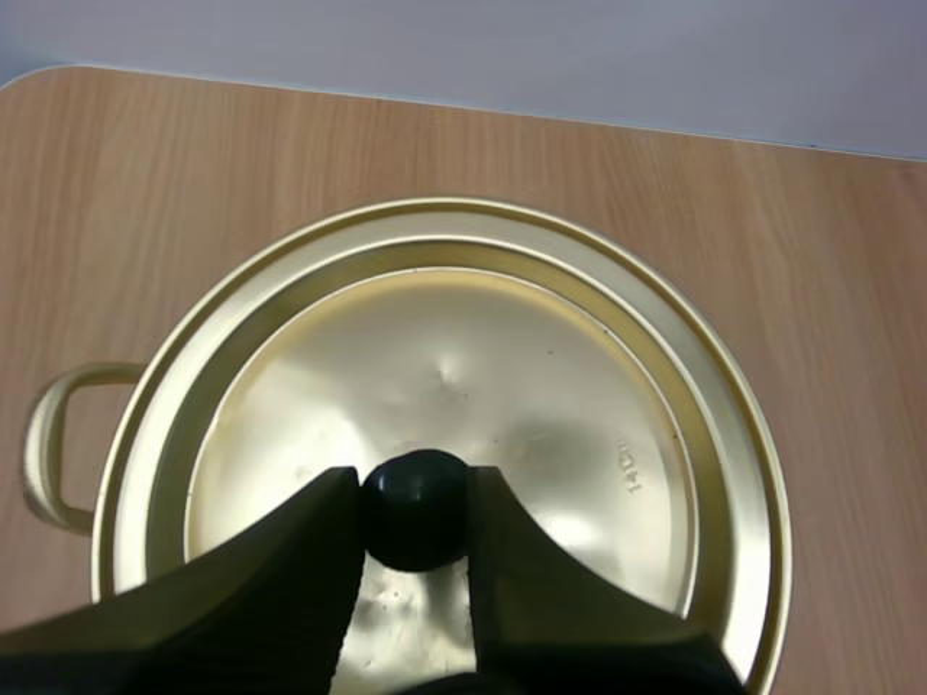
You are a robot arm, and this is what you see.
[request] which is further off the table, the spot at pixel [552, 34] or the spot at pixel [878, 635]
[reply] spot at pixel [552, 34]
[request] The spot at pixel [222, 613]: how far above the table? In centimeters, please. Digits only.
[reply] 19
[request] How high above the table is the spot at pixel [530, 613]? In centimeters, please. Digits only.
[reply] 20
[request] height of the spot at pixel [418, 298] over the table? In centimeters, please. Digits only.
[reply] 12
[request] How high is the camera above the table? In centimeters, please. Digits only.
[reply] 27
